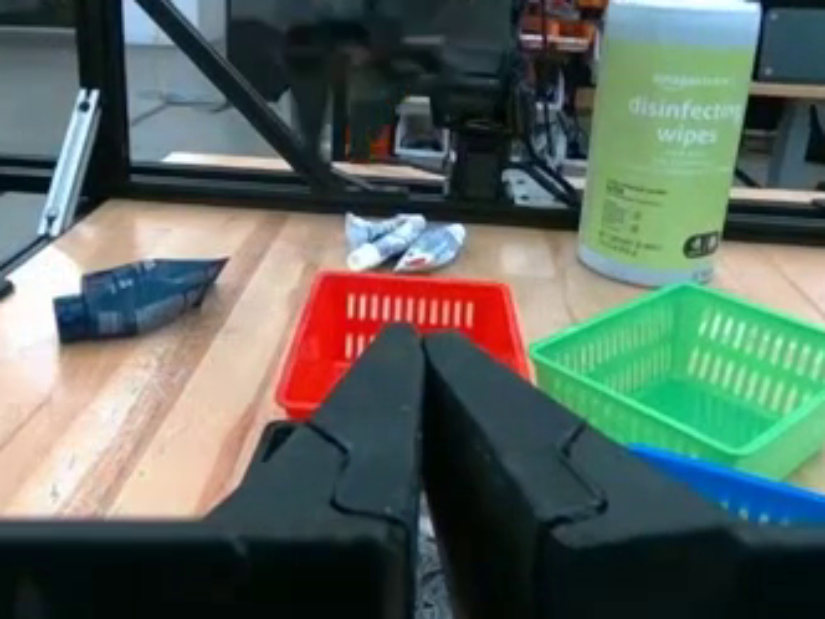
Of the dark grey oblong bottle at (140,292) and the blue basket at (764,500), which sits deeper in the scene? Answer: the dark grey oblong bottle
